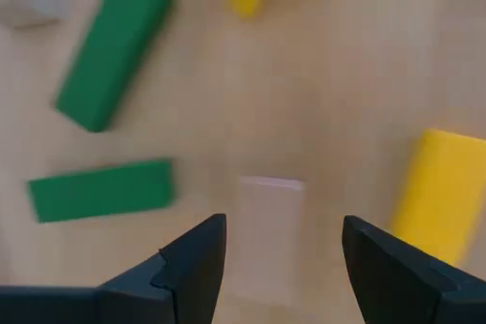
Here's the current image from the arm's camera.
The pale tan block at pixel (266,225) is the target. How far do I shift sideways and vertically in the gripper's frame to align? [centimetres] 0.5 cm left and 3.6 cm down.
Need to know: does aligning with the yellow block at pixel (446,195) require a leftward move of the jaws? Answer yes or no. No.
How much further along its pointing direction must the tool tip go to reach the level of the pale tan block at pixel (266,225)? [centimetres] 6.6 cm.
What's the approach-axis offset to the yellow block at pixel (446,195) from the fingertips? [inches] 1.6 in.
